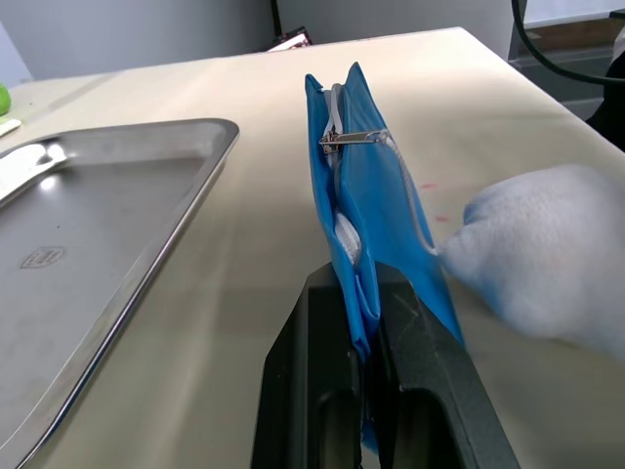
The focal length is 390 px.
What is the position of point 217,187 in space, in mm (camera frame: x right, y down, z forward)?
(-70, -33, 279)

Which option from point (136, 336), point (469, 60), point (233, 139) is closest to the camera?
point (136, 336)

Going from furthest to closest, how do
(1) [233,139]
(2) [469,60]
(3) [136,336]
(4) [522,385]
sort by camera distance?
(2) [469,60] > (1) [233,139] > (3) [136,336] > (4) [522,385]

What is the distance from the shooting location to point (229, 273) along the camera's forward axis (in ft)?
0.661

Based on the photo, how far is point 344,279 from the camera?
0.072 m

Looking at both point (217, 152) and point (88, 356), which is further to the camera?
point (217, 152)

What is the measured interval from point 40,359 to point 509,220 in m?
0.201

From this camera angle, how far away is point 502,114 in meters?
0.314

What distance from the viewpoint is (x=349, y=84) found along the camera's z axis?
0.142m

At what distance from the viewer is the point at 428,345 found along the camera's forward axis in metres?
0.062

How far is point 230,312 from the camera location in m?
0.179

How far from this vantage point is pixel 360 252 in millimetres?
78

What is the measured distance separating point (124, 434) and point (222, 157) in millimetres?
181

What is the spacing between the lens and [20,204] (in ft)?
0.972

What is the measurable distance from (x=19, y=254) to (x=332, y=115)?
0.752ft

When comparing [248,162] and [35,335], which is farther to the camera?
[248,162]

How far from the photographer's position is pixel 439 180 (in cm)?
24.7

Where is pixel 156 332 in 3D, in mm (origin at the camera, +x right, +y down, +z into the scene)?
(-72, 46, 176)

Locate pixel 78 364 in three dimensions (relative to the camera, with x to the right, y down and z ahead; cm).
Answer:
(-8.5, 4.8, 13.7)

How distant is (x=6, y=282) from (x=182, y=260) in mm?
103

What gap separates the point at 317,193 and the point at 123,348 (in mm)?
130

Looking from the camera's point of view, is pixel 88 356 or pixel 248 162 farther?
pixel 248 162
